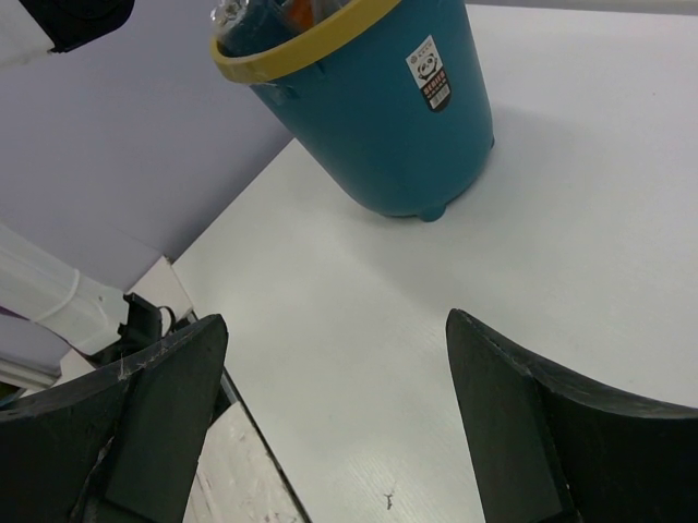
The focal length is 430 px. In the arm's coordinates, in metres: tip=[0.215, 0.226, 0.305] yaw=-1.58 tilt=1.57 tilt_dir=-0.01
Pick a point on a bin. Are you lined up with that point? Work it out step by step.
Bin: at (378, 92)
Where the gripper would land if lowered straight down: (511, 486)
Error right in the picture ≈ -0.002 m
Error up in the picture ≈ 0.269 m
Picture right, in the arm's axes = (cos(yaw), sin(yaw)) = (cos(-1.58), sin(-1.58)) = (-0.009, -1.000)
Picture up, in the arm's axes = (-sin(yaw), cos(yaw)) = (1.000, -0.009)
Move = error right × picture right + error up × picture up = -0.002 × (-0.009, -1.000) + 0.269 × (1.000, -0.009) = (0.269, 0.000) m
New position = tip + move = (0.215, 0.226) + (0.269, 0.000) = (0.484, 0.226) m
Length of the move = √(0.269² + 0.000²) = 0.269 m
Lined up (within 0.02 m)? 0.269 ≥ 0.02, so no
